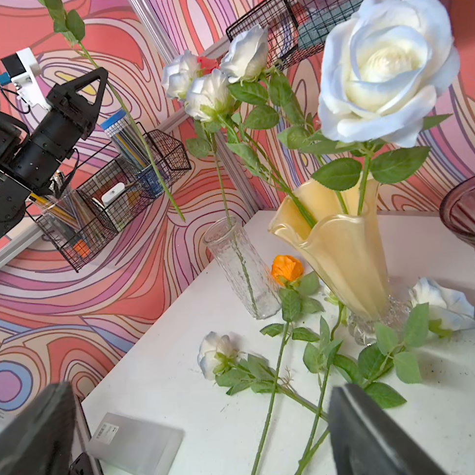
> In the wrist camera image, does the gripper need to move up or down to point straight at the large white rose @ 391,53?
up
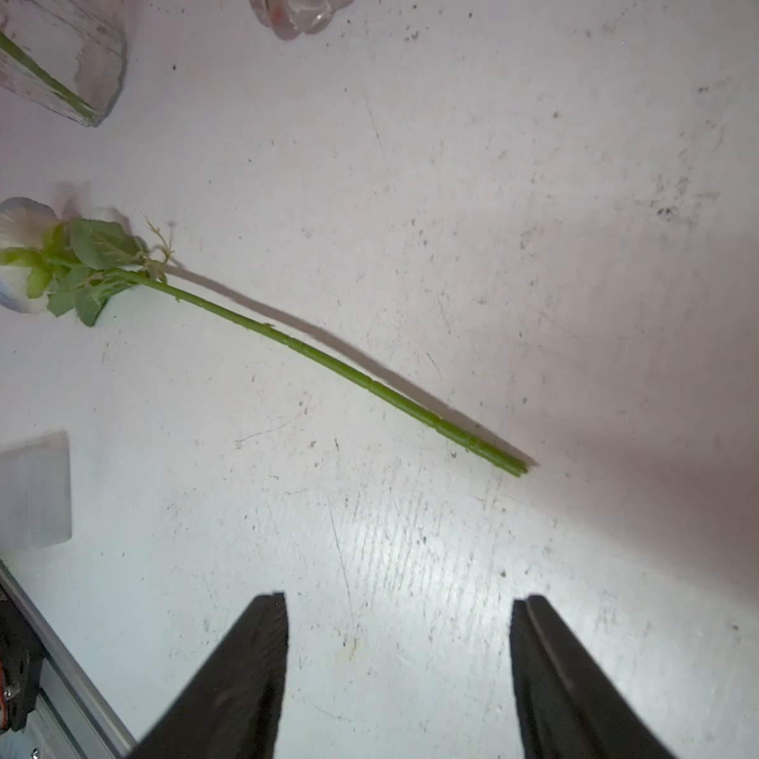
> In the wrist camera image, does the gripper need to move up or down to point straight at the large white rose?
up
